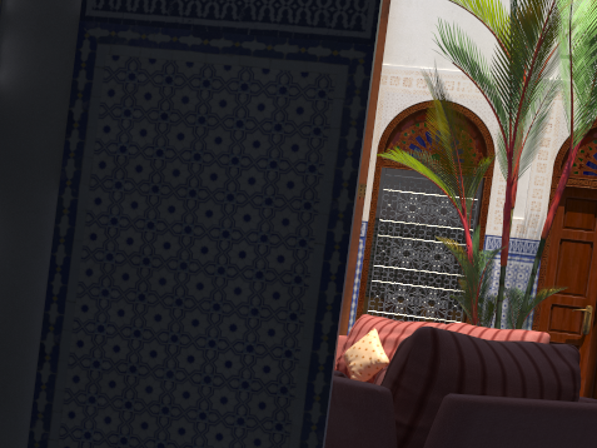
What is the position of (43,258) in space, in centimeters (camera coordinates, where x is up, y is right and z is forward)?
(-5, -41, 175)

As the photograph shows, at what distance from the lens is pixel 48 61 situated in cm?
178

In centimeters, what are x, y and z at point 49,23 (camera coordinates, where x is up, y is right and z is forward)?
(33, -41, 178)

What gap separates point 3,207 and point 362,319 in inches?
153

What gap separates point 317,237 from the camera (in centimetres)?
172

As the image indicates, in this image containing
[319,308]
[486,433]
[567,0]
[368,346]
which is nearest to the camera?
[319,308]

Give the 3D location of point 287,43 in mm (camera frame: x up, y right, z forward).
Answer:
(279, -20, 1746)

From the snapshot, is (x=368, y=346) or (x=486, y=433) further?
(x=368, y=346)

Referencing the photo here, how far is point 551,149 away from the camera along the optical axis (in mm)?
6317

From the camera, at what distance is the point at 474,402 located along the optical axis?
2247 millimetres

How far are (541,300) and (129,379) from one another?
13.8 feet

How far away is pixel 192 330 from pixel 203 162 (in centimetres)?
27

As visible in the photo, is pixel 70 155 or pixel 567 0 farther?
pixel 567 0

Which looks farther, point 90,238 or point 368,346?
point 368,346

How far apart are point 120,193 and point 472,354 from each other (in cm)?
98

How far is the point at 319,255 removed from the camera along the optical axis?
1.72 meters

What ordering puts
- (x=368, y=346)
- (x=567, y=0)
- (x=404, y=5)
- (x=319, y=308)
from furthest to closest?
(x=404, y=5), (x=567, y=0), (x=368, y=346), (x=319, y=308)

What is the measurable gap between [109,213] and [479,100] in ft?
15.9

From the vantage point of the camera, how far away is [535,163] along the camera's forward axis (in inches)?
249

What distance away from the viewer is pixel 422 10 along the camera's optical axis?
643cm

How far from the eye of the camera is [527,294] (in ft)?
18.0

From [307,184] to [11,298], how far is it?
51cm

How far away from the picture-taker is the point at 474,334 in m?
4.97
